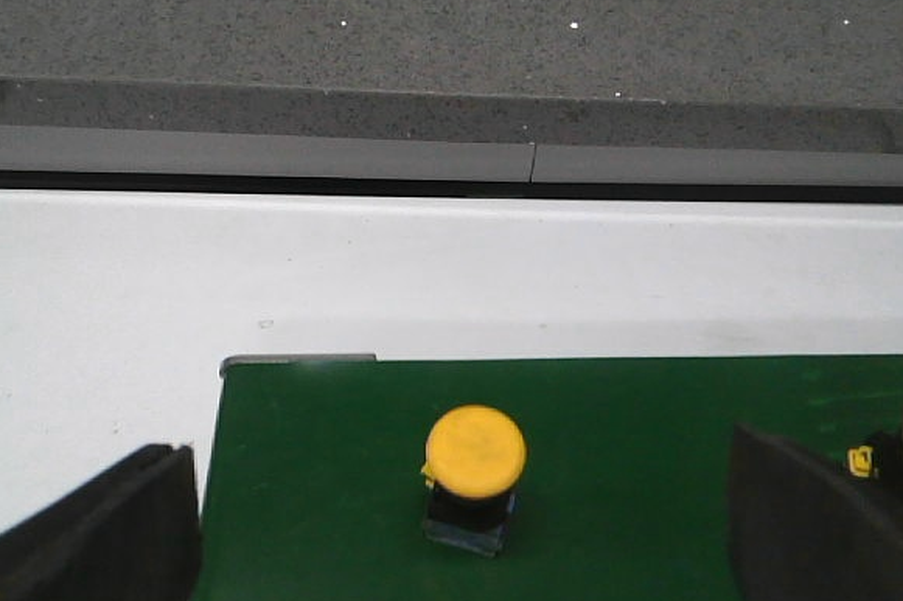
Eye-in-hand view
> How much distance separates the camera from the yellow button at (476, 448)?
30.8cm from the camera.
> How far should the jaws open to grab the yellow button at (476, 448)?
Close to 4.0cm.
